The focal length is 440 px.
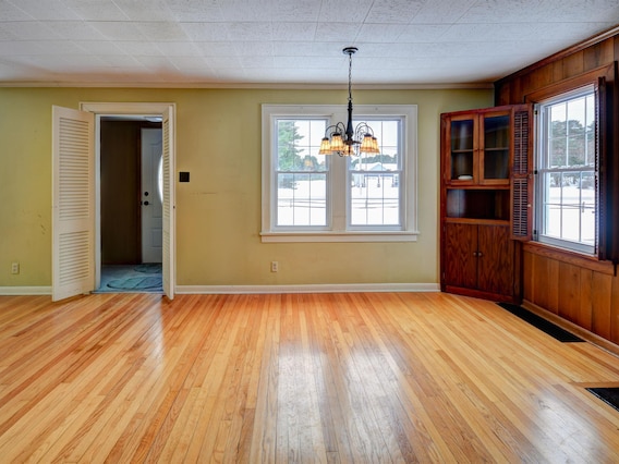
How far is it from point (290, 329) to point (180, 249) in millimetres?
2082

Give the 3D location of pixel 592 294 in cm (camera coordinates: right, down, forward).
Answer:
(243, 54, 375)

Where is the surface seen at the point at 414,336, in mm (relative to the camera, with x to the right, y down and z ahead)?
(925, 915, 3851)

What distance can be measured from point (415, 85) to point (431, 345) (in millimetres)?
3256

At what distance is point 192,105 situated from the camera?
5336mm

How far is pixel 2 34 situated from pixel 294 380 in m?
3.68

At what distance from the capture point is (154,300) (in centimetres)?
510

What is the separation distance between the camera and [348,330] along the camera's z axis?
157 inches

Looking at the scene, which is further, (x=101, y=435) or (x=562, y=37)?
(x=562, y=37)

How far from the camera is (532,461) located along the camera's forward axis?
2.04m

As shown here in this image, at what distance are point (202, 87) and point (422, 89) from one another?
8.81 feet

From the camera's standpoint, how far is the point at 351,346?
358 cm

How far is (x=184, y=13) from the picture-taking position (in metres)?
3.20

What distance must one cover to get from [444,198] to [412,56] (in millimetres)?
1860

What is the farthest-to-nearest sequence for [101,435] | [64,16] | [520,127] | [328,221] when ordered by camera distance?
[328,221] → [520,127] → [64,16] → [101,435]

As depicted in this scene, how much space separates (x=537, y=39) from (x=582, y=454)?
3264mm

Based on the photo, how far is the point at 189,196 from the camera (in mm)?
5390

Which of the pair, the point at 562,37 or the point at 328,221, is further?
the point at 328,221

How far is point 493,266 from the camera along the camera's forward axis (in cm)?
501

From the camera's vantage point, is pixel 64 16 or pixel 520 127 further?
pixel 520 127

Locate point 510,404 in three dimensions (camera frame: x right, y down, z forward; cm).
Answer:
(119, 102, 259)

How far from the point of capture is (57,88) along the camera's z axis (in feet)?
17.4

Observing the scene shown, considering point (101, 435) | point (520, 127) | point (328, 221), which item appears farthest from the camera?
point (328, 221)
